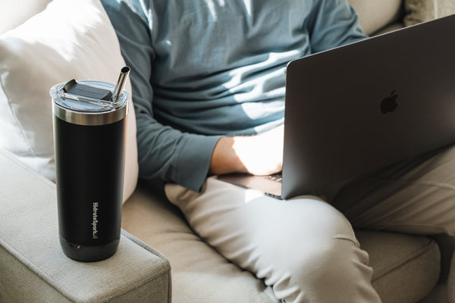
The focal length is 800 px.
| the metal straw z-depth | 0.94 metres |
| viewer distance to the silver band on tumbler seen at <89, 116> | 0.92 metres |
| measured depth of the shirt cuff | 1.41 metres |
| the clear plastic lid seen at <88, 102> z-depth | 0.94 metres |
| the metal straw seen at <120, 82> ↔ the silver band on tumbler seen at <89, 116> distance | 0.06 metres |
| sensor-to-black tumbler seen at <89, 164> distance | 0.95 metres |
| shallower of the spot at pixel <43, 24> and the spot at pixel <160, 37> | the spot at pixel <43, 24> |
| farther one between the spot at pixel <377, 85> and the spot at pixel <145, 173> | the spot at pixel <145, 173> |
